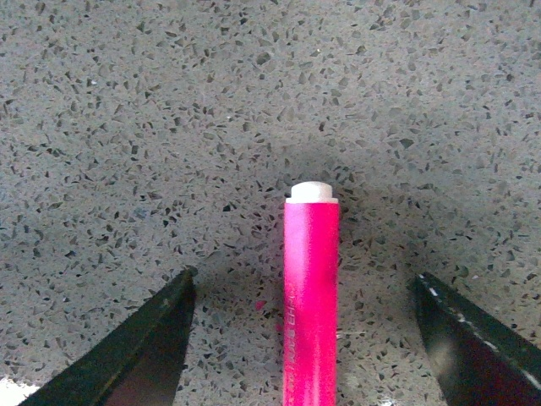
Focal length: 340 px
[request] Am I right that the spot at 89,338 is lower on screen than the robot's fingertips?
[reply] yes
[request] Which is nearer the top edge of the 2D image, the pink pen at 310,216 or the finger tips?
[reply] the pink pen at 310,216
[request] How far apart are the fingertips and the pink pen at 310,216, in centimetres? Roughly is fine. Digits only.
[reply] 2
